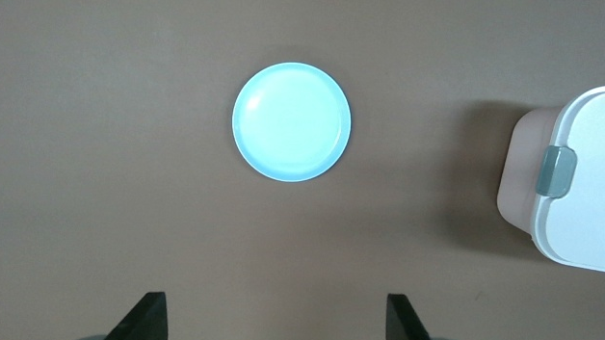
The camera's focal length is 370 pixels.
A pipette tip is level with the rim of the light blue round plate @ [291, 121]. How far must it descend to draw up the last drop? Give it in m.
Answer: 0.01
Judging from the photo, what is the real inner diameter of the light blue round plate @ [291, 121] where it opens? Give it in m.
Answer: 0.17
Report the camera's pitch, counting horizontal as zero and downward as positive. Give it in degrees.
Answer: 82
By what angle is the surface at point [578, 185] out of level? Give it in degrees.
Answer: 1
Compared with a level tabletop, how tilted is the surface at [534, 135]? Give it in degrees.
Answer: 79
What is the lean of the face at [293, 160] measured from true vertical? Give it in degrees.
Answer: 88
